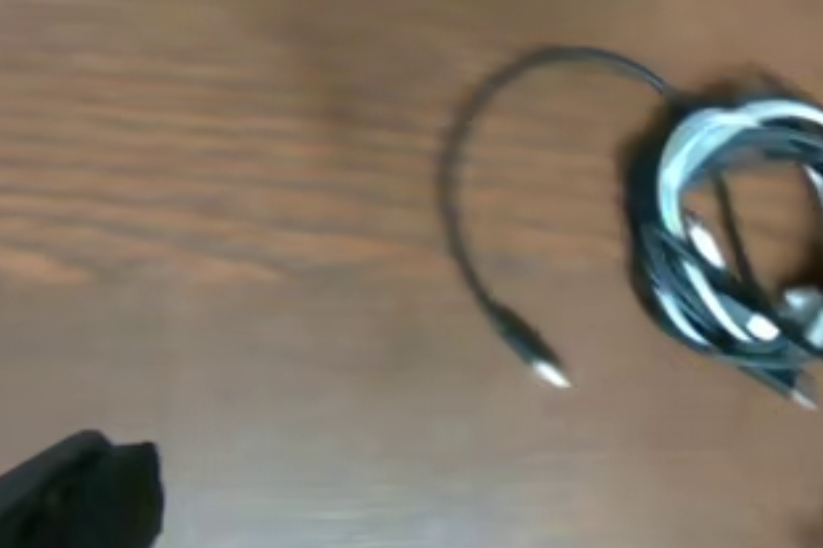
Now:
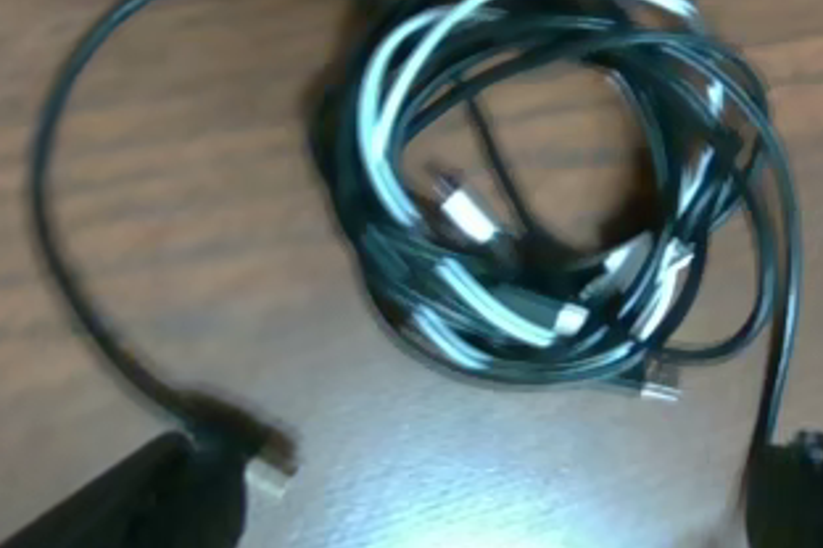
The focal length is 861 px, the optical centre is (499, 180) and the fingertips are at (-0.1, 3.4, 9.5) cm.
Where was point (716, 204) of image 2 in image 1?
out of view
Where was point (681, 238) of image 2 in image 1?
out of view
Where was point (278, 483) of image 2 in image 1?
[561, 379]
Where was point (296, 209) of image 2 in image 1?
[597, 213]
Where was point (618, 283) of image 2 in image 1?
[799, 315]
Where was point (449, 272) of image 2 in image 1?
[696, 273]
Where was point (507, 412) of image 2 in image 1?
[698, 384]
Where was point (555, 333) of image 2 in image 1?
[749, 334]
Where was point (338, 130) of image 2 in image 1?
[647, 167]
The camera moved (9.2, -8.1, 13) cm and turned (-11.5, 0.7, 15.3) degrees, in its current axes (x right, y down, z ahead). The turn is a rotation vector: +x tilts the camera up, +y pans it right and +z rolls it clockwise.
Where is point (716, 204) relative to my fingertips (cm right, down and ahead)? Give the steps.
In image 1: out of view, so can't triangulate
Depth by eye ≈ 25.7 cm
Right of the camera = (x - centre x) * depth / focal length = (716 - 499) * 25.7 / 861 = 6.5 cm
Down from the camera = (y - centre y) * depth / focal length = (204 - 180) * 25.7 / 861 = 0.7 cm
Offset = (right, down, depth) - fingertips = (6.5, 0.7, 25.7) - (-0.1, 3.4, 9.5) = (6.6, -2.7, 16.2) cm
Between the fingers? no
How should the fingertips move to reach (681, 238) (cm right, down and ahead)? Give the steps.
In image 1: out of view, so can't triangulate
Depth by eye ≈ 25.1 cm
Right of the camera = (x - centre x) * depth / focal length = (681 - 499) * 25.1 / 861 = 5.3 cm
Down from the camera = (y - centre y) * depth / focal length = (238 - 180) * 25.1 / 861 = 1.7 cm
Offset = (right, down, depth) - fingertips = (5.3, 1.7, 25.1) - (-0.1, 3.4, 9.5) = (5.4, -1.7, 15.6) cm
Between the fingers? no
